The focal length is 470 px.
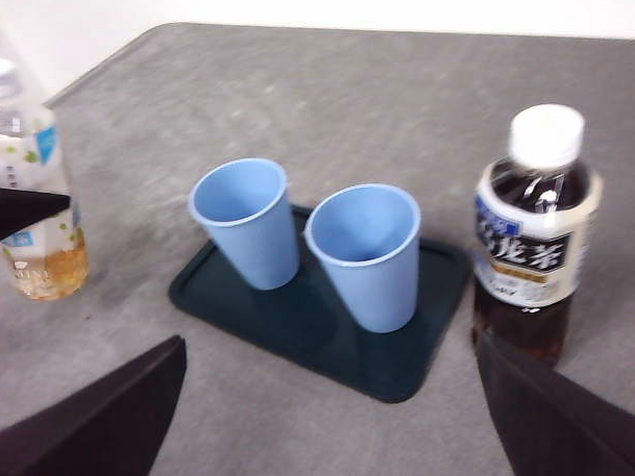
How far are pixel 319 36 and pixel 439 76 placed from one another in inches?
10.14

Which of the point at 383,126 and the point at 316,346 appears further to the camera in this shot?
the point at 383,126

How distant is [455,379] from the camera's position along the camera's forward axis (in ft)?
1.176

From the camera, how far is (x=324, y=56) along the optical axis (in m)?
0.752

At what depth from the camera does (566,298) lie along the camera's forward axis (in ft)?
0.924

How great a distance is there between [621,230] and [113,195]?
57.4 centimetres

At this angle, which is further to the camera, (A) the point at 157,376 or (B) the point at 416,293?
(B) the point at 416,293

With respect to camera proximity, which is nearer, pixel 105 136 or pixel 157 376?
pixel 157 376

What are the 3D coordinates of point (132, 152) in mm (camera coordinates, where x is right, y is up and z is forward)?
(-261, 121, 676)

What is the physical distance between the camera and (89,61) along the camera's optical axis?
1226 mm

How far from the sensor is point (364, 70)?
698 millimetres

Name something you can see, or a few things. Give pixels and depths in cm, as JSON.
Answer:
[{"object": "tray", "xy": [313, 327], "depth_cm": 41.3}]

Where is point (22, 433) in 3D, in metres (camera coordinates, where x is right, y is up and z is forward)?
(-0.048, -0.032, 0.078)

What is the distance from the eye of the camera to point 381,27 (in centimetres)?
77.5

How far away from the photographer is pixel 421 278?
424mm

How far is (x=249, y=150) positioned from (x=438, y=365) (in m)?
0.379

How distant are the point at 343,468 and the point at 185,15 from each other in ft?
3.011

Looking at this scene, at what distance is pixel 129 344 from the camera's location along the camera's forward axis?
0.448 meters
